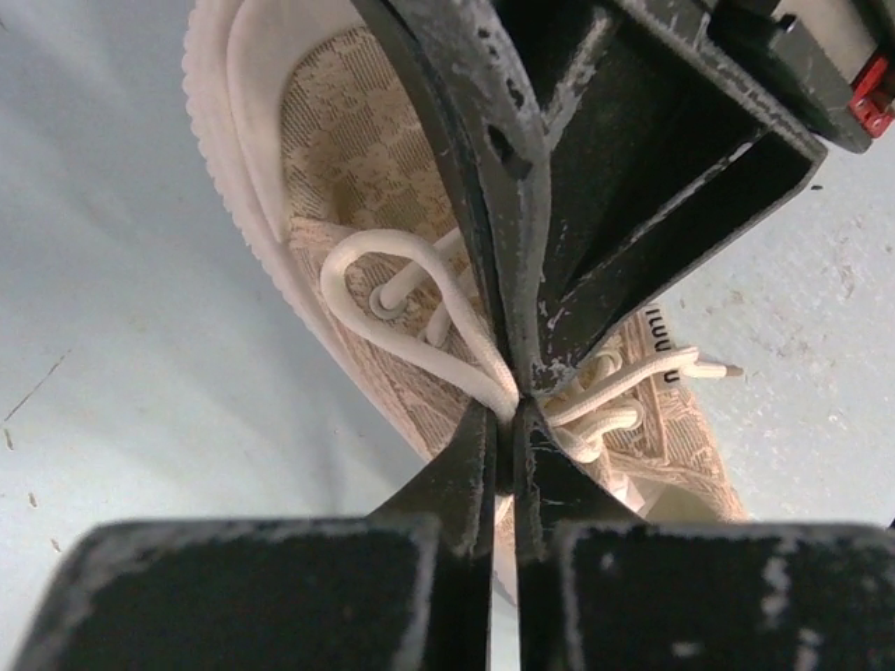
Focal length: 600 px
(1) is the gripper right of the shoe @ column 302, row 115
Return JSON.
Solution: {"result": true}
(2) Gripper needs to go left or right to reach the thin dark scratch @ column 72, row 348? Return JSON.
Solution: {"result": "left"}
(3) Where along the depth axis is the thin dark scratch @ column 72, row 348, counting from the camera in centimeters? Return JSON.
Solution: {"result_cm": 17.7}
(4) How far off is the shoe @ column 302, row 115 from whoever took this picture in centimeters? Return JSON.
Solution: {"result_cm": 14.5}
